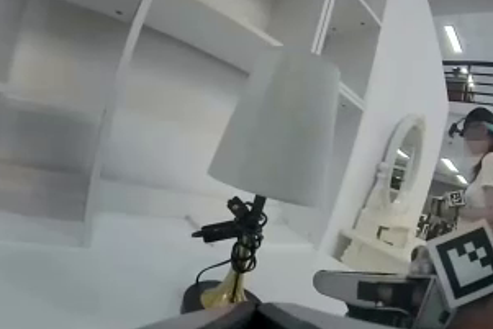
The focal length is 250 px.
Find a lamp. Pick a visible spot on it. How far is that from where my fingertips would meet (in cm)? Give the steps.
Where the fingertips would meet: at (273, 302), depth: about 11.0 cm
Lamp: at (277, 141), depth: about 26.3 cm
Forward = object depth - fingertip depth = 26.3 - 11.0 = 15.3 cm
Right of the fingertips: about 1.5 cm
Down from the fingertips: about -10.5 cm
Distance = sqrt(forward^2 + right^2 + down^2) = sqrt(15.3^2 + 1.5^2 + (-10.5)^2) = 18.6 cm
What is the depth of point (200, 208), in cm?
77.1
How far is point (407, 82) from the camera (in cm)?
136.1
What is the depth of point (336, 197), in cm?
79.9
